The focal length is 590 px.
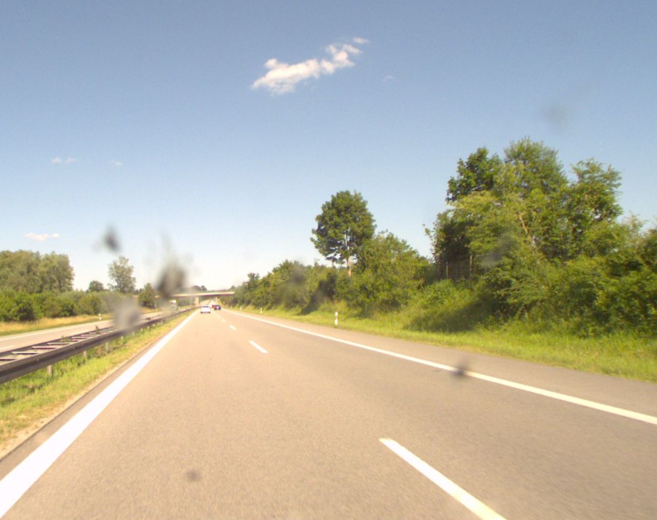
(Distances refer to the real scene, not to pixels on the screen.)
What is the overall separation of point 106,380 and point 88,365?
2.37 metres

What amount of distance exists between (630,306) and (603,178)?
12.4m

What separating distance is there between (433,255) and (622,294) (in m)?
24.0

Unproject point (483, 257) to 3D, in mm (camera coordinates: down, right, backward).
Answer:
(-35, 6035, -26471)

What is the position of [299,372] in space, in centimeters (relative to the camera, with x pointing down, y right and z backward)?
(242, -72, -1277)

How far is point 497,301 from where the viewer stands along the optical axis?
2703cm

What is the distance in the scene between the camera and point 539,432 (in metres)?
7.27

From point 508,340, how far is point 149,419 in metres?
18.4

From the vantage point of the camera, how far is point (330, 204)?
2188 inches

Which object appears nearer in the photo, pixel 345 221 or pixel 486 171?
pixel 486 171

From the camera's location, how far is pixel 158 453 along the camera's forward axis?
5601 millimetres

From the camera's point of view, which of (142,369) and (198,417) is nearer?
(198,417)

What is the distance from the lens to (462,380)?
11892 mm

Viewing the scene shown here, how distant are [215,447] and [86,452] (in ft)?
4.47

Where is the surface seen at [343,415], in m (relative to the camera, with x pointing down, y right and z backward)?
(2.06, 0.14, -7.99)

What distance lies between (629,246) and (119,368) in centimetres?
1601

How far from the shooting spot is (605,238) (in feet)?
69.2

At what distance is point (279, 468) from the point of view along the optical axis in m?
5.33

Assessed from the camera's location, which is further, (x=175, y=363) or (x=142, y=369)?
(x=175, y=363)

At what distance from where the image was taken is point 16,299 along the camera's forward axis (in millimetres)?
66370

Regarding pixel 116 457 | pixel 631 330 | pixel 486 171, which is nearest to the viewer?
pixel 116 457

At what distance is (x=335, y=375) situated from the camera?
12.4 m

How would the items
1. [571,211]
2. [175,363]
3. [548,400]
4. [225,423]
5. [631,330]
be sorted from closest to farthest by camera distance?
[225,423] < [548,400] < [175,363] < [631,330] < [571,211]
